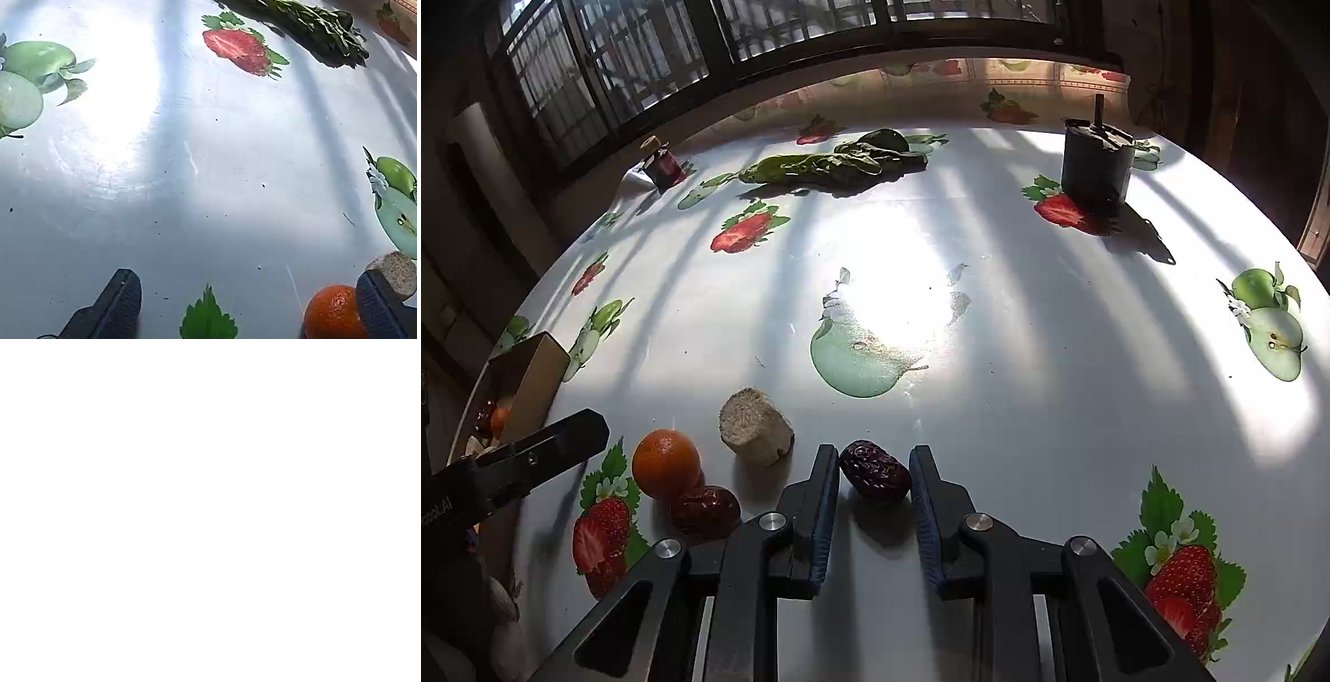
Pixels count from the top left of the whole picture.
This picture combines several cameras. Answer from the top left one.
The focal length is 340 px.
[INFO] distance camera to the orange near (335,321): 118 mm
[INFO] lens-to-pixel (338,202) distance: 188 mm
[INFO] Distance (the beige chunk near (396,271), the orange near (335,321)): 54 mm
[INFO] the beige chunk near (396,271) distance to camera: 147 mm
